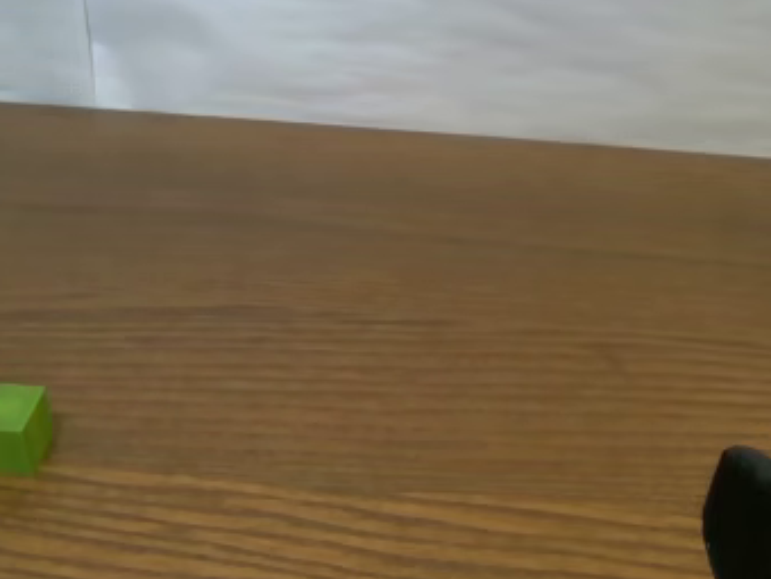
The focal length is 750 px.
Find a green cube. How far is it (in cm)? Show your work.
Location: (7, 418)
Opposite edges: (5, 384), (5, 473)
Apparent size = 473 - 384 = 89 px
True size ≈ 3.7 cm
Distance = focal length * true size / apparent size = 750 * 3.7 / 89 = 31.2 cm
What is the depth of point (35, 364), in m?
0.370
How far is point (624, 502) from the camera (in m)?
0.315
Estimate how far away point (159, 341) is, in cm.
38.8
